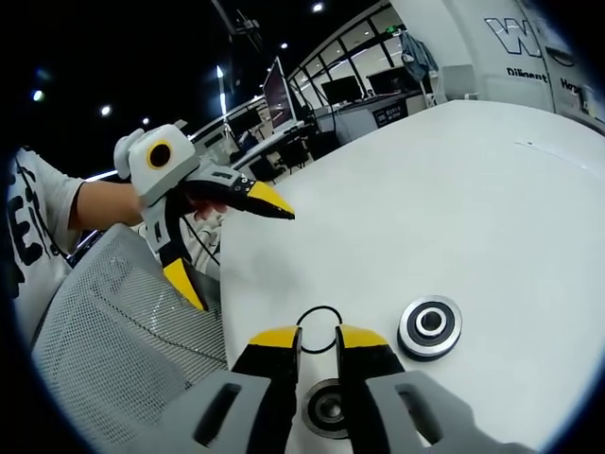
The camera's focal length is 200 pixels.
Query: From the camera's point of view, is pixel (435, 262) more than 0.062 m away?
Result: Yes
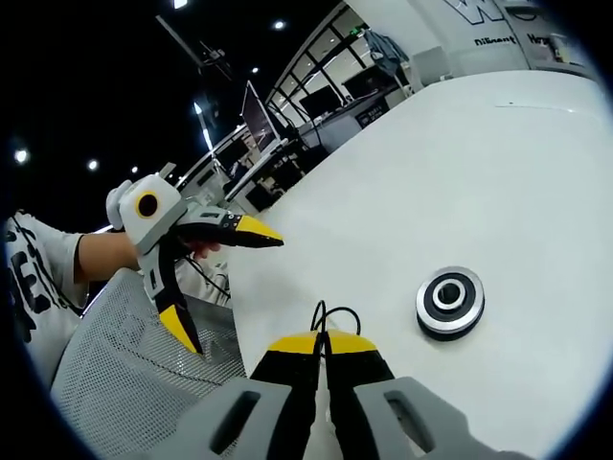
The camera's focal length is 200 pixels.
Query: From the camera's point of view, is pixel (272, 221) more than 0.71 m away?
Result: No
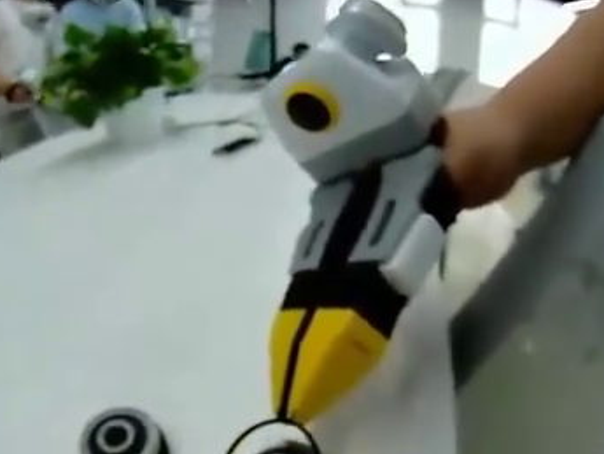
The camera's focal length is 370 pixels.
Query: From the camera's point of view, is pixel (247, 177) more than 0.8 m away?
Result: No
